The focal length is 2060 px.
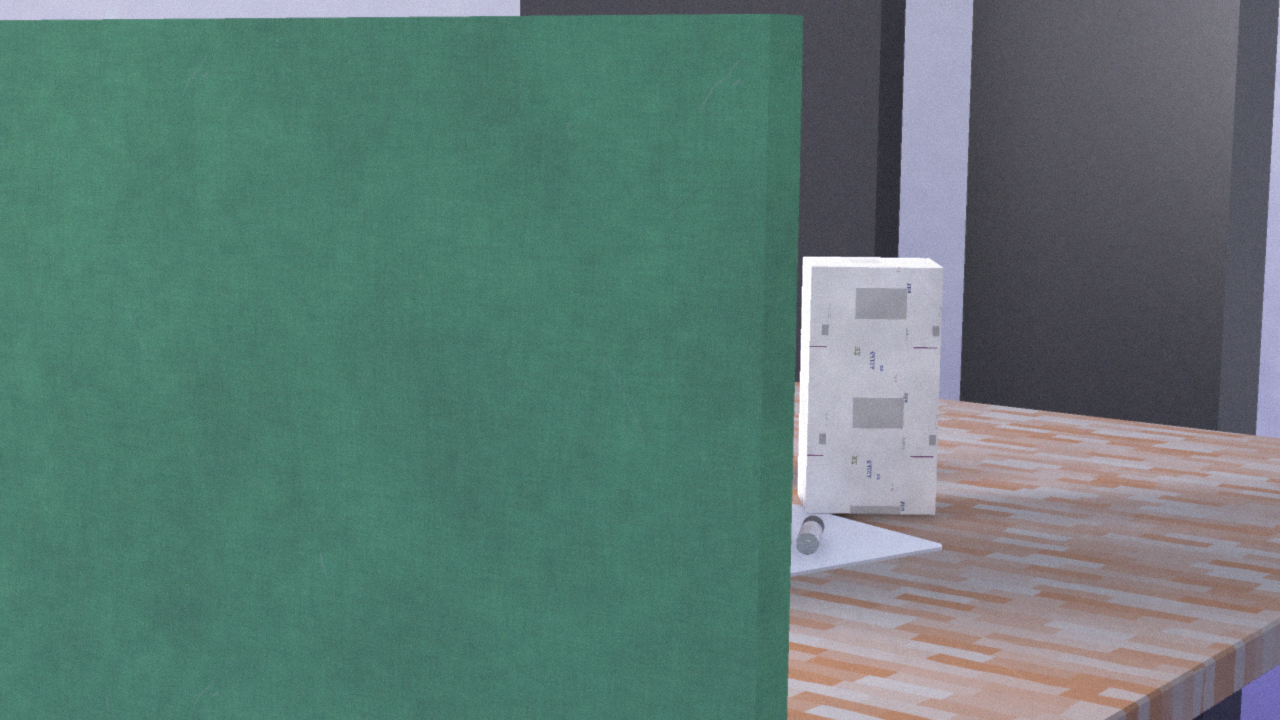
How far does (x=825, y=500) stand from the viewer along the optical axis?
1.39 m

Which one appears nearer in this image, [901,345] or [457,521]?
[457,521]

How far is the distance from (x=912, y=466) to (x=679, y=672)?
0.70 meters

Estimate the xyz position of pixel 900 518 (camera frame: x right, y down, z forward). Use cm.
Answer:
(17.5, 10.7, 138.8)

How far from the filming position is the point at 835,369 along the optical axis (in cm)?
137.4

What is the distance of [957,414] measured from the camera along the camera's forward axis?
5.969 ft

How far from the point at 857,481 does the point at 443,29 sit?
71.0 cm

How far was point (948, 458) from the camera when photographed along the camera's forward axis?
5.279ft

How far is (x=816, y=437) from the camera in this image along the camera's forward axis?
1380 mm

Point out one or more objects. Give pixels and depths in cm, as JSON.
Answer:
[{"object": "box", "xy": [869, 385], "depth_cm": 137.6}]

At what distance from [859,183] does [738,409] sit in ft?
7.60

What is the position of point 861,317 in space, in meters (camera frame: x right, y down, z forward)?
(0.147, -0.028, 1.369)

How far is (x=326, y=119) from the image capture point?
77.8cm

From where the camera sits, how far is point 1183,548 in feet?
4.30

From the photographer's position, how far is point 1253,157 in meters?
2.87

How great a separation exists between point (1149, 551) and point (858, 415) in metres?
0.21

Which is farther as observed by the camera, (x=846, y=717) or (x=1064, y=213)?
(x=1064, y=213)

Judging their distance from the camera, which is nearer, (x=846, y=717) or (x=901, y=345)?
(x=846, y=717)
